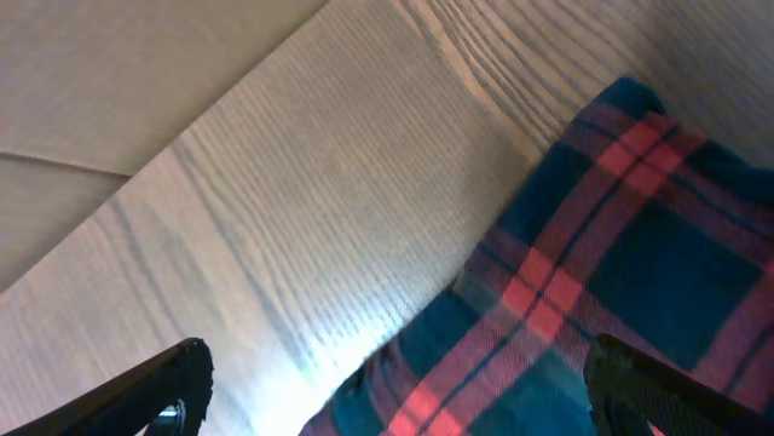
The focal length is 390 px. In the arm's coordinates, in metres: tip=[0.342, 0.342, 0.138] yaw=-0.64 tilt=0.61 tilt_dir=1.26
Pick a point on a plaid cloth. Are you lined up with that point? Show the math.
Plaid cloth: at (624, 252)
Going straight down, the gripper lands at: (432, 309)
Error right in the image ≈ 0.086 m
Error up in the image ≈ 0.029 m
Image right, in the arm's axes = (cos(yaw), sin(yaw)) = (cos(-0.64), sin(-0.64)) = (0.802, -0.597)
Image up, in the arm's axes = (-sin(yaw), cos(yaw)) = (0.597, 0.802)
Move = error right × image right + error up × image up = 0.086 × (0.802, -0.597) + 0.029 × (0.597, 0.802) = (0.086, -0.028) m
New position = tip + move = (0.342, 0.342) + (0.086, -0.028) = (0.428, 0.314) m
Distance to move = √(0.086² + (-0.028)²) = 0.090 m
Lined up (within 0.02 m)? 0.090 ≥ 0.02, so no
